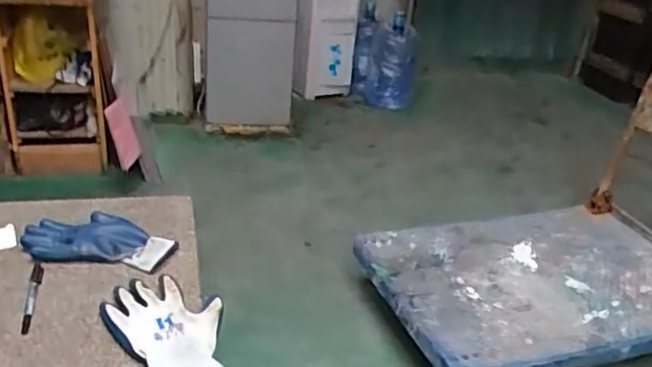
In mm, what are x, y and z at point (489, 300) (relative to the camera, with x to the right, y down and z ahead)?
(401, 288, 1522)

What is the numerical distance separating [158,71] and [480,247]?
5.118ft

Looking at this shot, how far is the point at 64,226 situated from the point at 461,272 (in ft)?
3.351

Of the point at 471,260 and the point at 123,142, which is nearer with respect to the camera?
the point at 471,260

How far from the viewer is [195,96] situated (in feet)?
8.421

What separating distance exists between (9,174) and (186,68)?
777 mm

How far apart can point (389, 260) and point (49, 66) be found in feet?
4.280

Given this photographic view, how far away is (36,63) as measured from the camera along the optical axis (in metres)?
2.021

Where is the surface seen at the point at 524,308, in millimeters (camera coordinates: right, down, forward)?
(480, 303, 1501)

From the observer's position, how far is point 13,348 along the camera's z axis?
72.6 centimetres

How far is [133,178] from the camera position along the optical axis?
7.037 feet

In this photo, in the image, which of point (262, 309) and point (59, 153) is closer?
point (262, 309)

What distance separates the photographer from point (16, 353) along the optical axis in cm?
72.0

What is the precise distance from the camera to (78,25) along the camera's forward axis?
79.70 inches

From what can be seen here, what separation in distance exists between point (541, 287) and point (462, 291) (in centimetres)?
21.4

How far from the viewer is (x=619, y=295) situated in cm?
159.5

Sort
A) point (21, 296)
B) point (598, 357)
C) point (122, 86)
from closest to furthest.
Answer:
point (21, 296) < point (598, 357) < point (122, 86)

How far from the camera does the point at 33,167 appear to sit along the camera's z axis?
2125 mm

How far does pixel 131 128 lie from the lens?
84.35 inches

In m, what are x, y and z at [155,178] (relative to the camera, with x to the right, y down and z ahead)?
(-0.598, -0.018, 2.171)

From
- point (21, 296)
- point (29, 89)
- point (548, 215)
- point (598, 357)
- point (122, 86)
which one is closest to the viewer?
point (21, 296)

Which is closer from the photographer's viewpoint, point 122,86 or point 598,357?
point 598,357

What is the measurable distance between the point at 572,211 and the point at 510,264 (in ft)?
1.183
